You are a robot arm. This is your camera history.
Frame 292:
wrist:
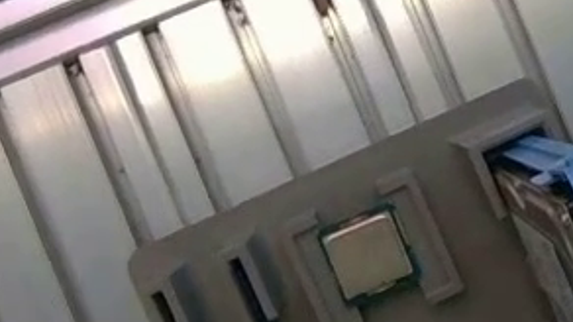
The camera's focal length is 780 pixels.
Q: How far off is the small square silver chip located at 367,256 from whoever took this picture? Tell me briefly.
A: 0.345 meters or so.
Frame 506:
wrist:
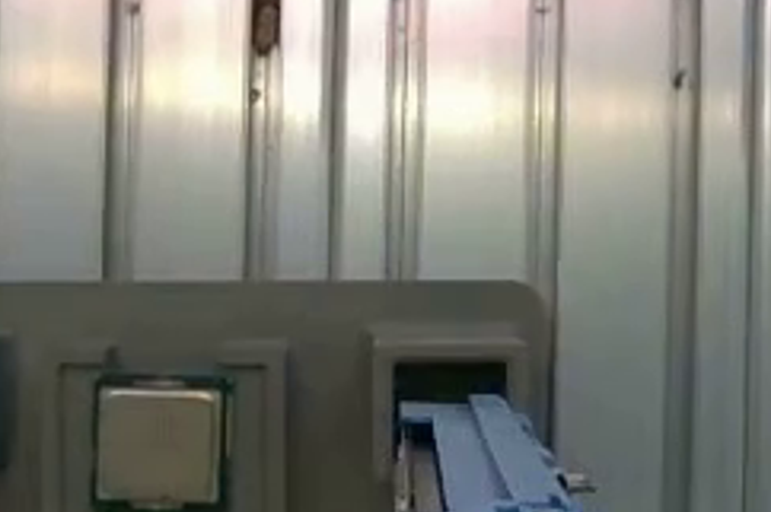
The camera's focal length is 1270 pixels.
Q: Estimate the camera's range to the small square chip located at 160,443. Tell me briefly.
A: Somewhere near 0.334 meters.
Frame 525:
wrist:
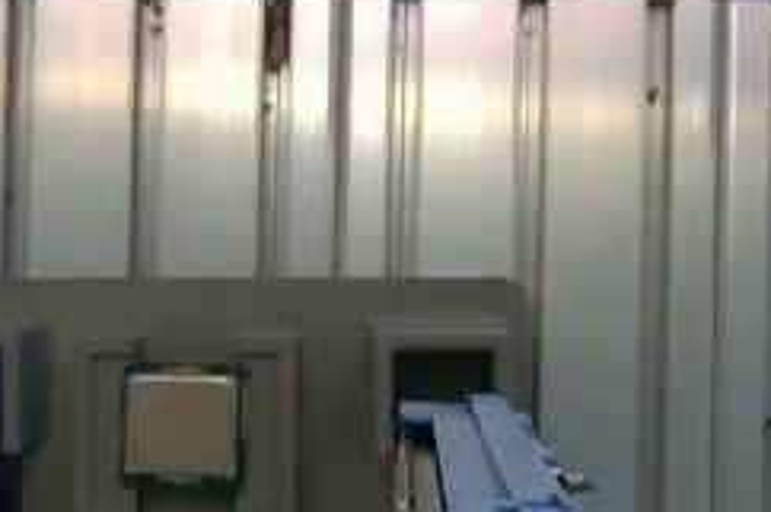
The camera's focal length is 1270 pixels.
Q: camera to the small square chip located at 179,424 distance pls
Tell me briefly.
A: It's roughly 0.371 meters from the lens.
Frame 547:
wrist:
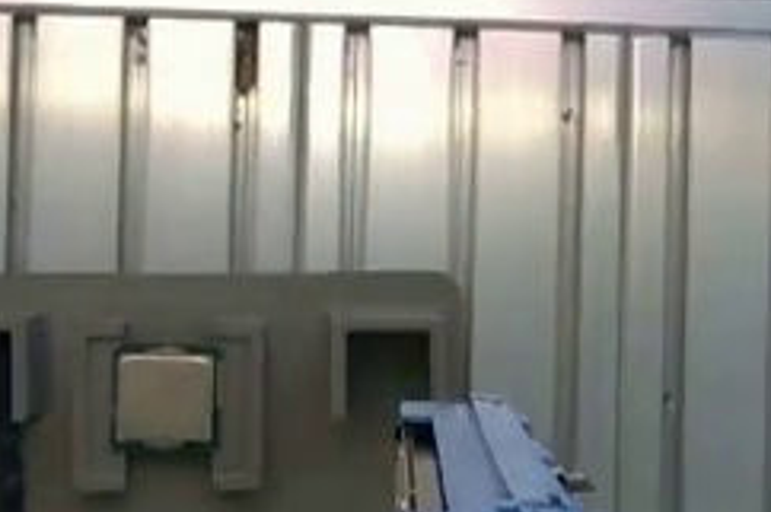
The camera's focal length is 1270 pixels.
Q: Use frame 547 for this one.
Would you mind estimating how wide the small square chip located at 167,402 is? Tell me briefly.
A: Looks like 0.034 meters.
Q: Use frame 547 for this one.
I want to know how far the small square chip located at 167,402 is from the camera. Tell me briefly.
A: Its depth is about 0.433 meters.
